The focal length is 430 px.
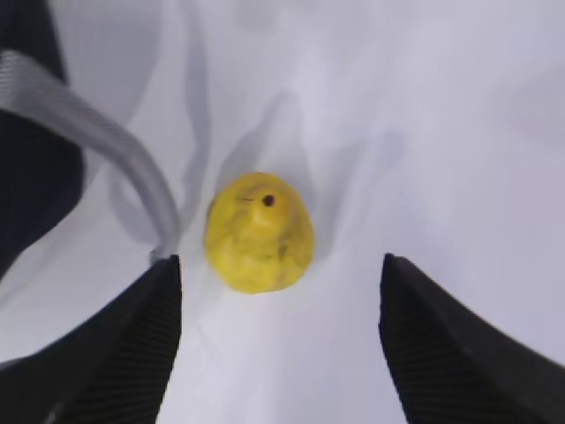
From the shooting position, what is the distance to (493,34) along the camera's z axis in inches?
11.82

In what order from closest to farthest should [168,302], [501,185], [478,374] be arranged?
[478,374] → [168,302] → [501,185]

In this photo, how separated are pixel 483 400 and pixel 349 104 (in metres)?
0.26

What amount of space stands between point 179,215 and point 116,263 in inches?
2.27

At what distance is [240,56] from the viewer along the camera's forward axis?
0.32 metres

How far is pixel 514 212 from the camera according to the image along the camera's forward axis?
0.29 meters

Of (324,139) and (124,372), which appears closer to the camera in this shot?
(124,372)

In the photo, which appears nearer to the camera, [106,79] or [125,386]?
[125,386]

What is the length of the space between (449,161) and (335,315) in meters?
0.13

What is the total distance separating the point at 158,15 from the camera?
0.33 meters

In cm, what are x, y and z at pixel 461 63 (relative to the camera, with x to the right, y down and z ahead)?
(12.2, -9.2, 30.1)

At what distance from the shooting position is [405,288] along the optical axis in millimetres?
100

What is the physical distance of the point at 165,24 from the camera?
0.33 meters

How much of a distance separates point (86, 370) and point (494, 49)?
316mm

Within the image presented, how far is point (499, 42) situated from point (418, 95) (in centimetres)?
6.5

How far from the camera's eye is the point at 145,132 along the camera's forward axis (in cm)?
32.2

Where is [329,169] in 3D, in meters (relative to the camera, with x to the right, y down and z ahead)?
(0.032, -0.019, 0.305)

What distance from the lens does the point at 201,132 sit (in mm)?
317

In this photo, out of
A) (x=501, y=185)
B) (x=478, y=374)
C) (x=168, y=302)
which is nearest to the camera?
(x=478, y=374)

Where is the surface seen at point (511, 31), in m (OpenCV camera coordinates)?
(0.155, -0.113, 0.299)

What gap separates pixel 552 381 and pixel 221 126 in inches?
10.88

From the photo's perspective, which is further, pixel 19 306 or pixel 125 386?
pixel 19 306

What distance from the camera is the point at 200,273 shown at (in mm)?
309
